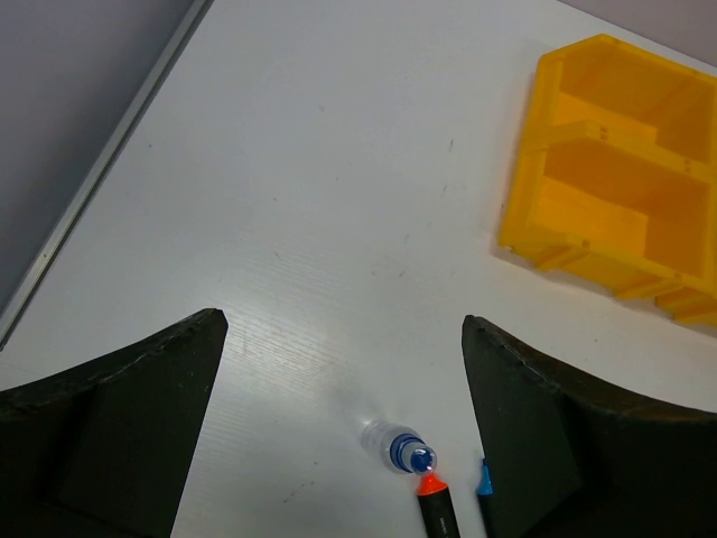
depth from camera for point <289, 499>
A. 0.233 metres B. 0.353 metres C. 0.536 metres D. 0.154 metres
B
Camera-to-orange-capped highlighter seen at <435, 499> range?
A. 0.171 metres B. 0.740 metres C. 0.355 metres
C
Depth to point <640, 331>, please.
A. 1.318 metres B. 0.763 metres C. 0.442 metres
C
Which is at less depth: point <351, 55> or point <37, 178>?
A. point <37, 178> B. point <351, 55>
A
